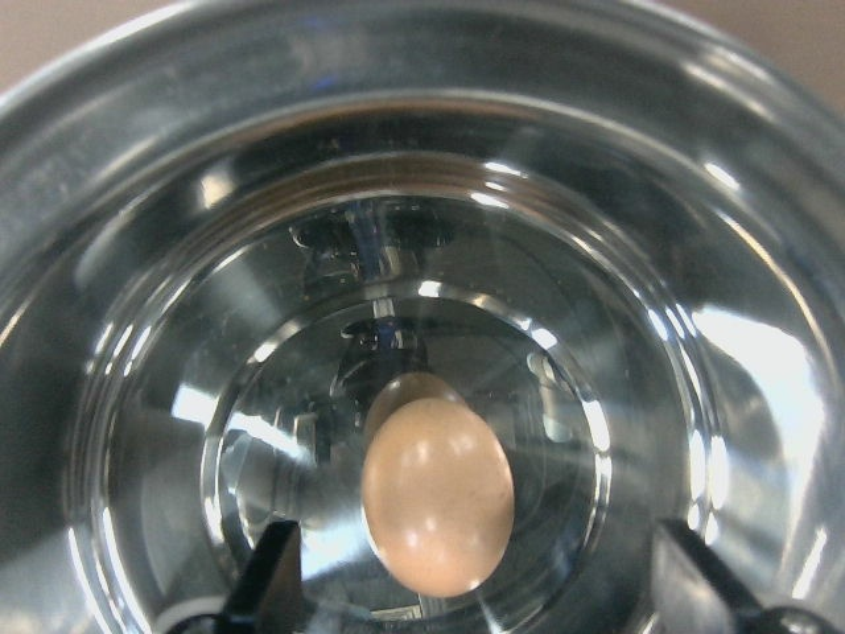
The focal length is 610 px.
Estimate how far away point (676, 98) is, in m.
0.120
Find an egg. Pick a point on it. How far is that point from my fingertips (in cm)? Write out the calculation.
Where the fingertips would meet: at (473, 538), depth ≈ 16.0 cm
Egg: at (436, 493), depth ≈ 16.0 cm
Forward = object depth - fingertip depth = 16.0 - 16.0 = 0.0 cm
Right of the fingertips ≈ -1.0 cm
Down from the fingertips ≈ -1.2 cm
Distance = √(forward² + right² + down²) = √(0.0² + (-1.0)² + (-1.2)²) = 1.6 cm
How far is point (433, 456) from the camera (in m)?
0.160
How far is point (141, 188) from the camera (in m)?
0.129
